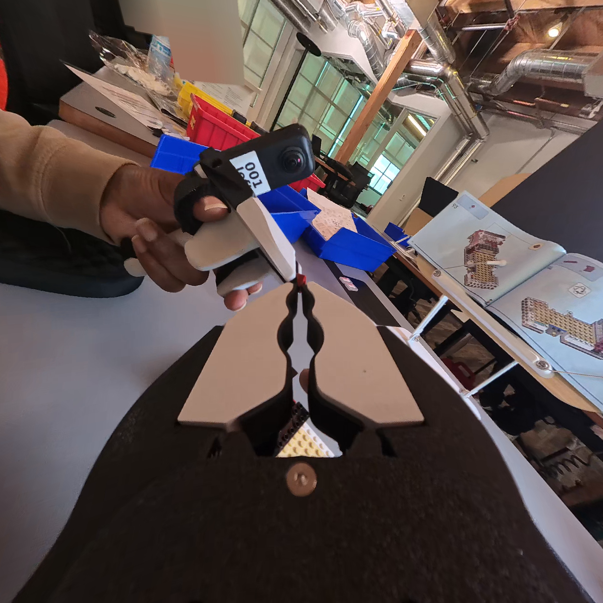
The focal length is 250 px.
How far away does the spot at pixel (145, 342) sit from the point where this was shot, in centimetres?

Around 23.4 centimetres.

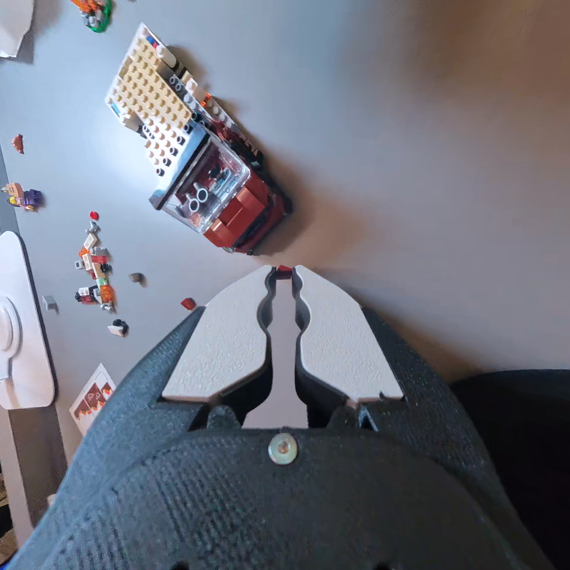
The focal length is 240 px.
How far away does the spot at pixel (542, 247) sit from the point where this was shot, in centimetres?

Around 11.5 centimetres.

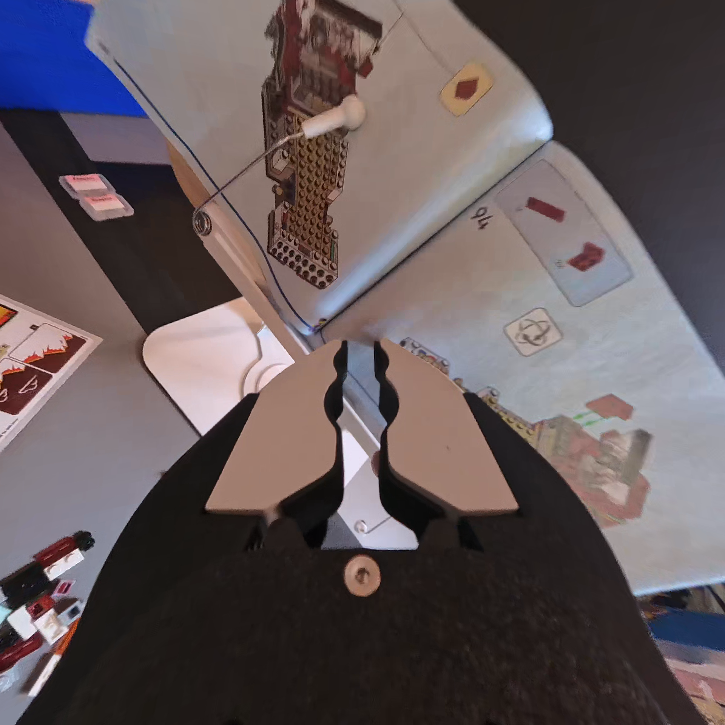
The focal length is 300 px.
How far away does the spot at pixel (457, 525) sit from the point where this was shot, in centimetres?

Around 6.2 centimetres.

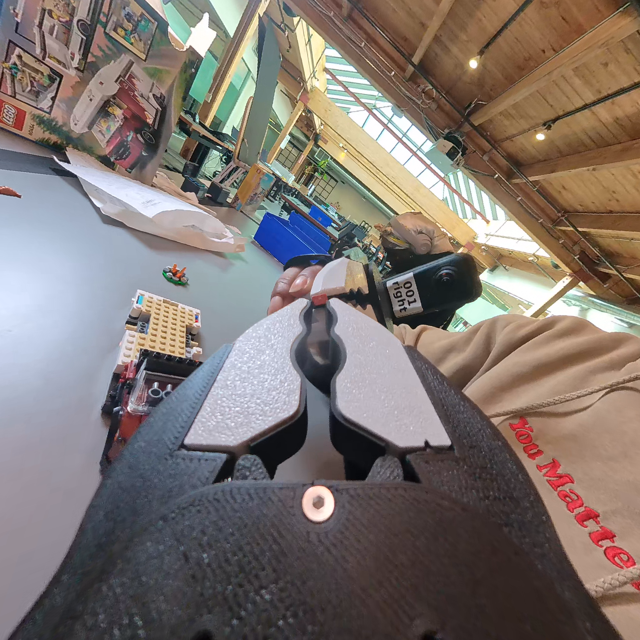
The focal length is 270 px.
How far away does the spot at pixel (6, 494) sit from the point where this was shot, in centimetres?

Around 13.1 centimetres.

